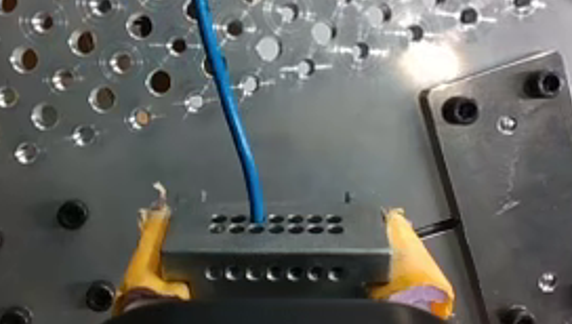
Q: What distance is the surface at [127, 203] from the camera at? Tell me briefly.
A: Somewhere near 8.7 in.
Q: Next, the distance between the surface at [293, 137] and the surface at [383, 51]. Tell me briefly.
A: Best guess: 1.7 in.
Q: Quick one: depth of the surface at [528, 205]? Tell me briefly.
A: 9.1 in or so.
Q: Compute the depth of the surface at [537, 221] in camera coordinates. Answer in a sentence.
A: The camera is 9.2 in from the surface at [537, 221].
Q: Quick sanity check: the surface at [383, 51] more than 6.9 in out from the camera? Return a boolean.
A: True
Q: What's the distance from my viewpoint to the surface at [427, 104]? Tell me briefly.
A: 8.8 in, roughly.
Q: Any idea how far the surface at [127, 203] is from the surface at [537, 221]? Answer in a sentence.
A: It comes to 5.8 in.
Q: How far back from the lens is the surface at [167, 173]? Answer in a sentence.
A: I'd estimate 8.7 in.
